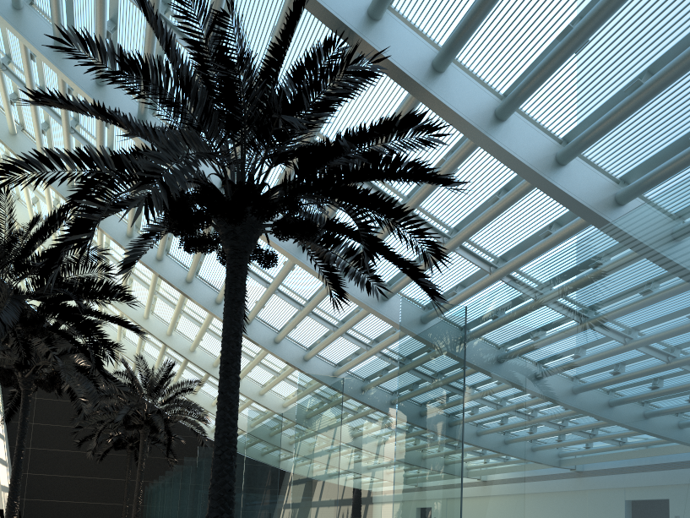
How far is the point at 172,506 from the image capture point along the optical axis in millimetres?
20029

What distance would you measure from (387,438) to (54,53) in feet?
37.2

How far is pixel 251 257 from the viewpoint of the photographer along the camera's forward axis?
9.40 meters

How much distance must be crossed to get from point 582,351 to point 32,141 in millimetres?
19258

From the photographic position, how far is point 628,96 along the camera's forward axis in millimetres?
8560

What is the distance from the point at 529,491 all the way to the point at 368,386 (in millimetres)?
3085

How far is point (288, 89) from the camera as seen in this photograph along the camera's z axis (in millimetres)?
9203

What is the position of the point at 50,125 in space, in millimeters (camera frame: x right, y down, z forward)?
(-7166, -3143, 18981)

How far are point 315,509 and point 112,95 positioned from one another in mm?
10119

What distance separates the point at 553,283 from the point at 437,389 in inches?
47.4

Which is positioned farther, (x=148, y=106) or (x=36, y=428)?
(x=36, y=428)

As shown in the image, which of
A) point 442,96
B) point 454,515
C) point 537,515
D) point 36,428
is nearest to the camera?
point 537,515

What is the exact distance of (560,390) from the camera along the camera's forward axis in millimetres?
4057

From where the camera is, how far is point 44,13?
14951 mm

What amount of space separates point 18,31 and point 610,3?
11012 mm

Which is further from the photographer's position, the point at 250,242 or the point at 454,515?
the point at 250,242

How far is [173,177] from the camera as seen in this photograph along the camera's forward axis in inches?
271

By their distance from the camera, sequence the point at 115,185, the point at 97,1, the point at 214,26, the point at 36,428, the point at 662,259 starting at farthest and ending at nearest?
1. the point at 36,428
2. the point at 97,1
3. the point at 214,26
4. the point at 115,185
5. the point at 662,259

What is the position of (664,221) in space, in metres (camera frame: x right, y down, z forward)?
(1.49, -0.16, 3.57)

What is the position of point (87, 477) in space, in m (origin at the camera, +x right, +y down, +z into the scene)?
(-12.69, 10.53, 34.75)

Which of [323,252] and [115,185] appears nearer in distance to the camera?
[115,185]

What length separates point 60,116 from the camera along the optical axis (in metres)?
17.6

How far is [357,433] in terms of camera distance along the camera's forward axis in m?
7.18
